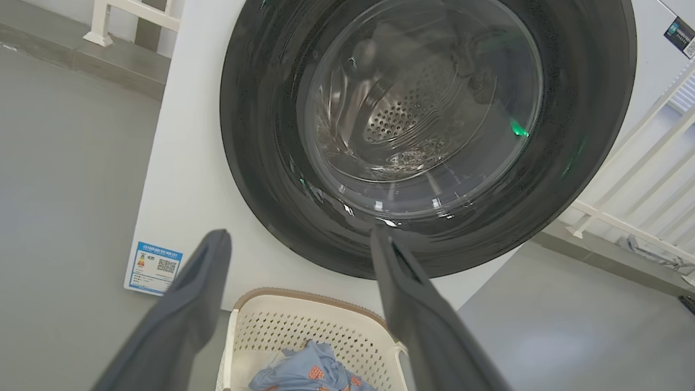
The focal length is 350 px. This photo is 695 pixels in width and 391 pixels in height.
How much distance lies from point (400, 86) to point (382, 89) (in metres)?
0.024

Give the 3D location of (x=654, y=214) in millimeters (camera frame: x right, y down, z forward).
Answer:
(1554, 98, 1919)

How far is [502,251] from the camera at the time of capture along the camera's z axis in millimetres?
546

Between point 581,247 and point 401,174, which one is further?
point 581,247

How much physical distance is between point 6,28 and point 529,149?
1.421 m

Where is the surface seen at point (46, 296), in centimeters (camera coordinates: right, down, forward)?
(-45.5, 15.5, 49.9)

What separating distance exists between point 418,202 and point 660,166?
179.1cm

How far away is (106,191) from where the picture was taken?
0.715 meters

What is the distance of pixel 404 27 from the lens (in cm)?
41.4

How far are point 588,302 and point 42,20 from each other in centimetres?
222.3

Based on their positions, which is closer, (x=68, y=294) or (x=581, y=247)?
(x=68, y=294)

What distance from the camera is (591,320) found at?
135.7cm

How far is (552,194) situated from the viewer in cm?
50.8

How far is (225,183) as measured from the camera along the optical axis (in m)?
0.460

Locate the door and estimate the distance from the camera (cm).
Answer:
(254, 119), 39.5 cm

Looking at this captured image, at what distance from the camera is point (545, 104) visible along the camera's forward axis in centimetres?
45.6

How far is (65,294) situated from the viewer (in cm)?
51.7

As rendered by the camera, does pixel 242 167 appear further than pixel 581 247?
No
